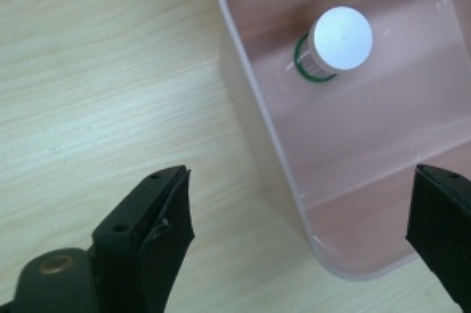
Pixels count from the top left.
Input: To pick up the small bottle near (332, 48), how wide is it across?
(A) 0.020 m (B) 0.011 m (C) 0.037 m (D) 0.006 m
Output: (C)
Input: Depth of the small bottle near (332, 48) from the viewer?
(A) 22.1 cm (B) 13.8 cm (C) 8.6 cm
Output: (A)
